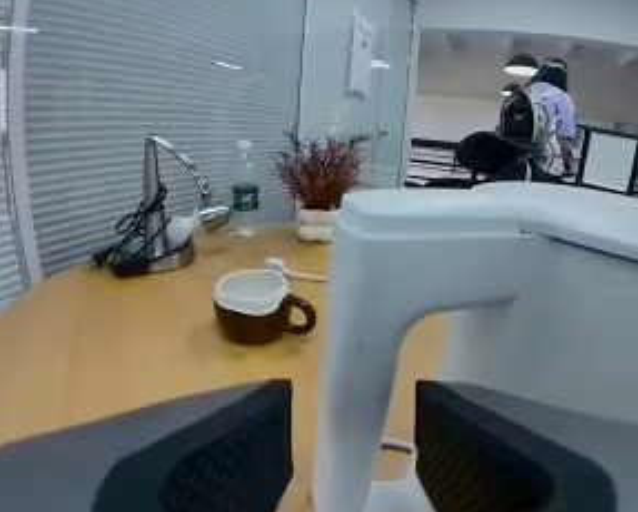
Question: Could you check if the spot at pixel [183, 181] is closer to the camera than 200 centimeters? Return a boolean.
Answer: true

